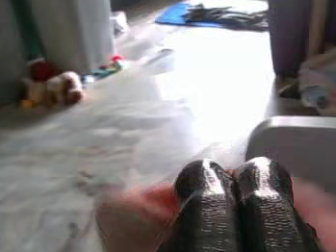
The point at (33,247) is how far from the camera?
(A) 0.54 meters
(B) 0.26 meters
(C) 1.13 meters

(C)

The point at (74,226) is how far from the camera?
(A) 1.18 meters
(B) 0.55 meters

(A)

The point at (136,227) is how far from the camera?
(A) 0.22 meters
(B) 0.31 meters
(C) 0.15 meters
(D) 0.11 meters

(D)

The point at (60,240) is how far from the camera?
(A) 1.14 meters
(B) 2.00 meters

(A)

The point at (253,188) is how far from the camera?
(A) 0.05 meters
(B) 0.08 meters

(B)

